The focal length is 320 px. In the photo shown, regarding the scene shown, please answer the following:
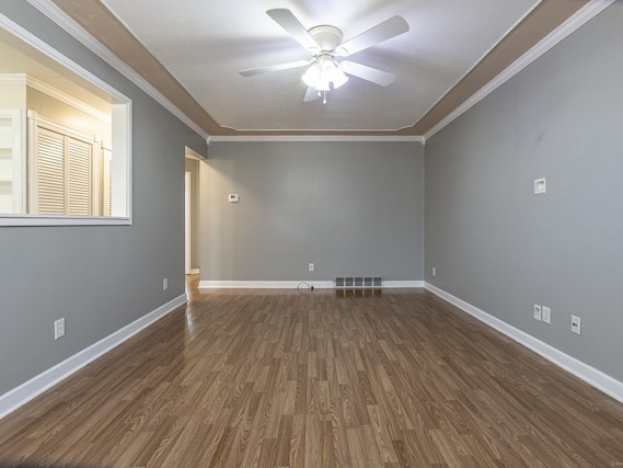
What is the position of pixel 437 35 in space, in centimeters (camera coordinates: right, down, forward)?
(96, -151, 240)

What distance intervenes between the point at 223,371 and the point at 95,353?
1075 mm

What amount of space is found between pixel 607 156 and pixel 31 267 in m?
3.64

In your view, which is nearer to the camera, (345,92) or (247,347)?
(247,347)

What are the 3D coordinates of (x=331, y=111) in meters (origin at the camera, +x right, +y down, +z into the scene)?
(0.25, -1.56, 4.02)

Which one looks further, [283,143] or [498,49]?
[283,143]

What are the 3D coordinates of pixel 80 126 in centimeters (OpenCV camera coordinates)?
(-309, -144, 428)

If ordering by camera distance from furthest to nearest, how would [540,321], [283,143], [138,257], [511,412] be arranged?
[283,143], [138,257], [540,321], [511,412]

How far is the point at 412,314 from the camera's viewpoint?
3.71 metres

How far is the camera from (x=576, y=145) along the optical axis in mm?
2179

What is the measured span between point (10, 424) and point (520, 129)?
4071mm

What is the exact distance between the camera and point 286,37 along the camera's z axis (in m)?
2.47

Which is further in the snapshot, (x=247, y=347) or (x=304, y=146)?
(x=304, y=146)

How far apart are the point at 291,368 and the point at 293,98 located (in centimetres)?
283

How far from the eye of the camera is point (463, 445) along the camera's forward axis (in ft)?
4.90

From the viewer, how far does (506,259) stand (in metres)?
2.99

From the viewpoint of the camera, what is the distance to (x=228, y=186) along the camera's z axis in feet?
17.3

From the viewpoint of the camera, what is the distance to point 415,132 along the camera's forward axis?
4.95 metres

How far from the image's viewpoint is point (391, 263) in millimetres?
5241

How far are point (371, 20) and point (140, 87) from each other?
232 centimetres

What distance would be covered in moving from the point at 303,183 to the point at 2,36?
3784 millimetres

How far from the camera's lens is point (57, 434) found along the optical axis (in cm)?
160

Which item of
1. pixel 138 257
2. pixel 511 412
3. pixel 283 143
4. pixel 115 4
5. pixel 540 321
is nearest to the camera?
pixel 511 412
